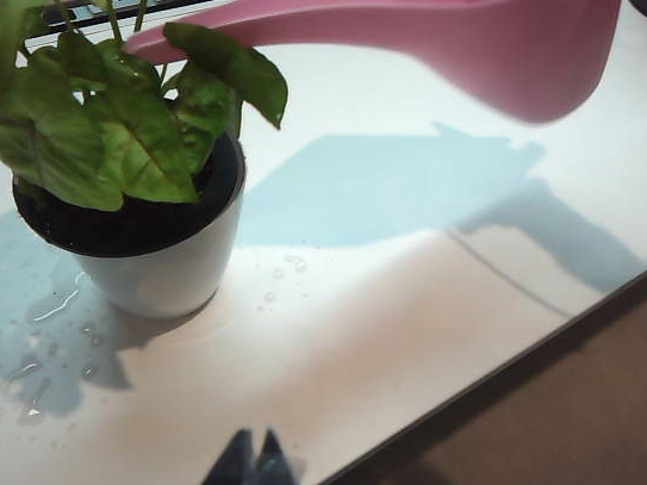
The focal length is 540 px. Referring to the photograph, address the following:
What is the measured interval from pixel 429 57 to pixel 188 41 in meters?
0.136

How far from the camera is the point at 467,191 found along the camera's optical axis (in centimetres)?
54.1

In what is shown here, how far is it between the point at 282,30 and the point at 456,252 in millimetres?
284

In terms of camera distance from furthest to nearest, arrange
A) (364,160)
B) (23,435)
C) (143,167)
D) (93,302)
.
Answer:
(364,160)
(93,302)
(23,435)
(143,167)

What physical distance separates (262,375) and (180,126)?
0.672ft

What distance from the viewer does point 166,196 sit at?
236mm

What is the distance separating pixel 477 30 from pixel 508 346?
0.254 metres

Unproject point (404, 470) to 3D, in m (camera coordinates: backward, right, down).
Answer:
(-0.441, 0.065, 0.183)

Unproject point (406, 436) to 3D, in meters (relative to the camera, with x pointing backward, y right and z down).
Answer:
(-0.456, 0.069, 0.162)

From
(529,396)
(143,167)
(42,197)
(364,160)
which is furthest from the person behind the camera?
(364,160)

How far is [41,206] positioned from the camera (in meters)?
0.306

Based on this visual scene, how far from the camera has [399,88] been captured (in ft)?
2.063

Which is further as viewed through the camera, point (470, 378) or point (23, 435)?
point (470, 378)

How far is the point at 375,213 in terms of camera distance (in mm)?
509

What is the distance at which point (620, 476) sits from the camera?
47.6 cm

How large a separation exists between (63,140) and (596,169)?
0.549 meters

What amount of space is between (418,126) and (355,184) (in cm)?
11.8

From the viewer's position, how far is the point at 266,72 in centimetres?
28.2

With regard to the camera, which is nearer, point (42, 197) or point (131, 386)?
point (42, 197)

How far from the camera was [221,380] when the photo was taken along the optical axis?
0.394 metres

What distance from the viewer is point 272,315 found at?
0.431 meters

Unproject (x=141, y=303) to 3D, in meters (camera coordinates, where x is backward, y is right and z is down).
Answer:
(-0.374, -0.127, 0.042)

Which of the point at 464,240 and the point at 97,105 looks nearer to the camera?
the point at 97,105
